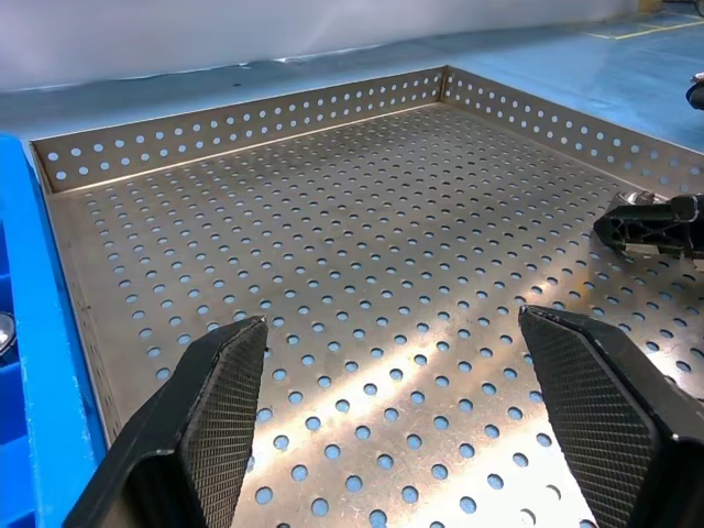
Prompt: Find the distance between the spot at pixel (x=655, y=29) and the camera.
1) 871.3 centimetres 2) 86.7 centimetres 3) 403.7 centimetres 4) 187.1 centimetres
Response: 2

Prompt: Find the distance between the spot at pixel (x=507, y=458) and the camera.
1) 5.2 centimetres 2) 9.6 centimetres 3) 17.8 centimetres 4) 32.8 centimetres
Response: 3

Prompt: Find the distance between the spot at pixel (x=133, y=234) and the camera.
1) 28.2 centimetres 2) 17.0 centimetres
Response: 1

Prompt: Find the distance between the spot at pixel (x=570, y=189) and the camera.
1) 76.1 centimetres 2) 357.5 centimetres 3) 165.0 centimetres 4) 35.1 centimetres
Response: 4

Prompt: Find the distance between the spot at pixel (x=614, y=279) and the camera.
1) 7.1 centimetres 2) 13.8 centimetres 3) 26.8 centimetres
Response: 3

